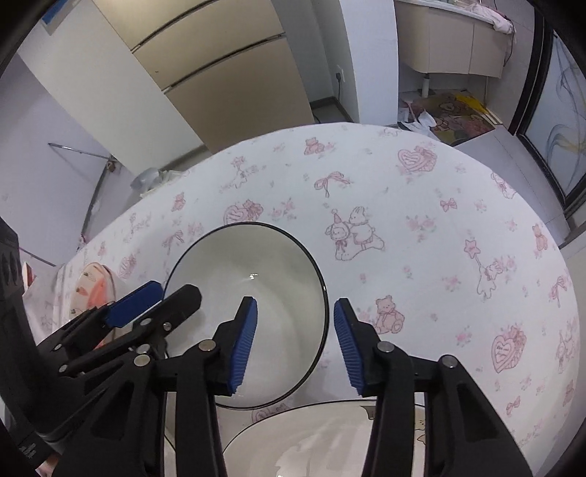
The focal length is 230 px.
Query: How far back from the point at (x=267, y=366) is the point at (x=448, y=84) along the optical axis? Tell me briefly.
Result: It's 92.7cm farther away.
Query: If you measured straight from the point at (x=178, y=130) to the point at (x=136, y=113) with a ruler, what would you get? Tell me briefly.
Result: Roughly 35.7cm in a straight line.
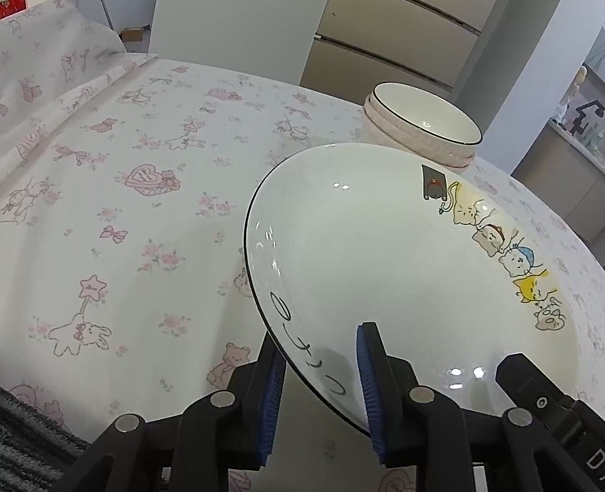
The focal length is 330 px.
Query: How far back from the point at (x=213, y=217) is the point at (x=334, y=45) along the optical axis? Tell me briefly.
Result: It's 71.8cm farther away.
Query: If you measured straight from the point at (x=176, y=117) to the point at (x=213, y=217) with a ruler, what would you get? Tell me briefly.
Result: Roughly 16.0cm in a straight line.
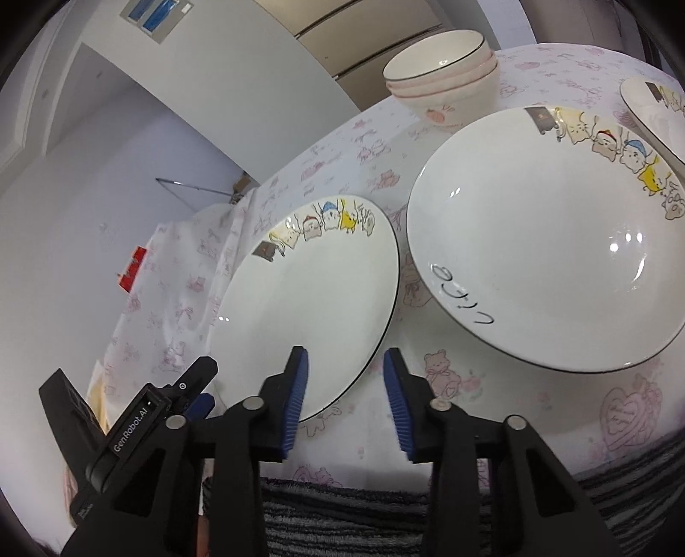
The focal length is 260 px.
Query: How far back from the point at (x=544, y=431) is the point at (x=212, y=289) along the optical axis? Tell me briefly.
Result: It's 25.4cm farther away.
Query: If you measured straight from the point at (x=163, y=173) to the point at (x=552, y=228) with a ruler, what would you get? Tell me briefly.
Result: Roughly 324.2cm in a straight line.
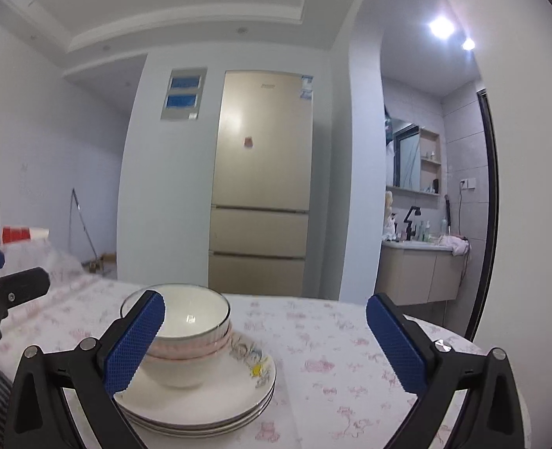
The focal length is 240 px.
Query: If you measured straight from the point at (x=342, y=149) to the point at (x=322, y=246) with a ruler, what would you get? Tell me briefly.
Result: Roughly 72.8cm in a straight line.
